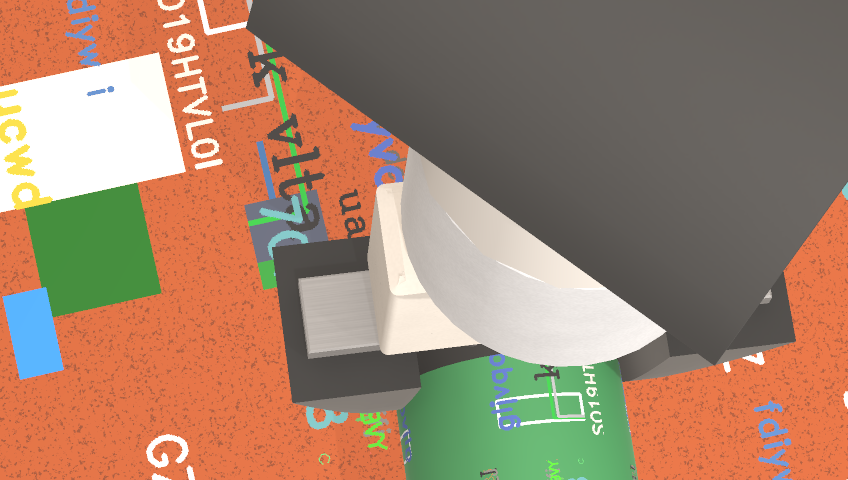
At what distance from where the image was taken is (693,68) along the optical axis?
20.64 inches

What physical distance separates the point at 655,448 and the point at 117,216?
0.19m

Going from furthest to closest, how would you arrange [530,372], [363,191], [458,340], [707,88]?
[363,191], [530,372], [458,340], [707,88]

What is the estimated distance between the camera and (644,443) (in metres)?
1.03

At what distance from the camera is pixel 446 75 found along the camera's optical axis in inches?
21.28

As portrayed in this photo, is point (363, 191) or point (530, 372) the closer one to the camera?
point (530, 372)

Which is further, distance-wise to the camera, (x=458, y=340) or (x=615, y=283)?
(x=458, y=340)

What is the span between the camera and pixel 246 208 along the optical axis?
3.413 feet

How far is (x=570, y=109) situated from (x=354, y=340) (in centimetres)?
22.6

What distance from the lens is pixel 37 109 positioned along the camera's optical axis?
104.5 centimetres

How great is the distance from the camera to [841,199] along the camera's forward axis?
104.8 cm

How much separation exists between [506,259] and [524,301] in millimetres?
24

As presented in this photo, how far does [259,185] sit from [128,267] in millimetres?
51

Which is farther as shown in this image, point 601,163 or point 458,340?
point 458,340

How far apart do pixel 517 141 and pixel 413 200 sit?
0.12 metres

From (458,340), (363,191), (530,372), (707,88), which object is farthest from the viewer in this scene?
(363,191)

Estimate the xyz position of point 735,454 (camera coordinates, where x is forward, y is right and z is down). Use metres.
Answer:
(1.028, 0.101, 0.070)

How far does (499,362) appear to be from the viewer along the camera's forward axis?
81.0cm

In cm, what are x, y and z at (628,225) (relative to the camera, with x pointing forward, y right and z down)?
(53.9, 3.5, -0.2)

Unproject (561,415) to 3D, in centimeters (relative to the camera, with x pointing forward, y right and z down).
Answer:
(80.8, 3.5, 4.5)

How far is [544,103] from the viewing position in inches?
21.03

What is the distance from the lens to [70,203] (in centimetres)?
103.8
